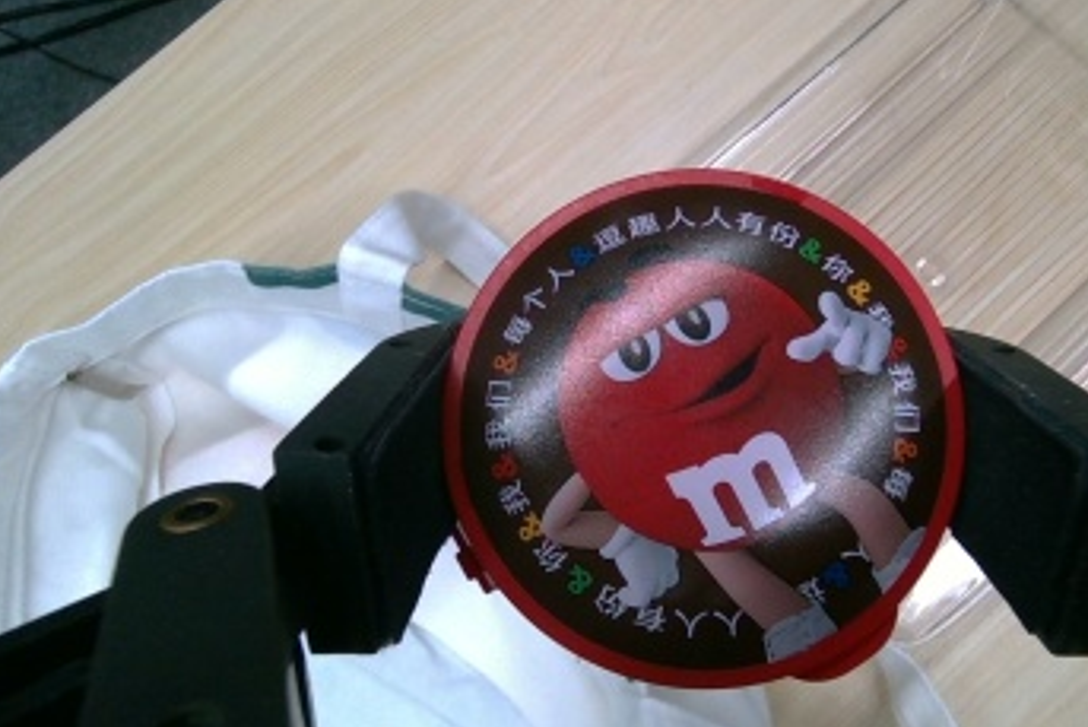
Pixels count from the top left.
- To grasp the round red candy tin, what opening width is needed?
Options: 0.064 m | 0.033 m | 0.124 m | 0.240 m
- 0.064 m
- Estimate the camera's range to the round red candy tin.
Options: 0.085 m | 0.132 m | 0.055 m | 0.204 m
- 0.085 m
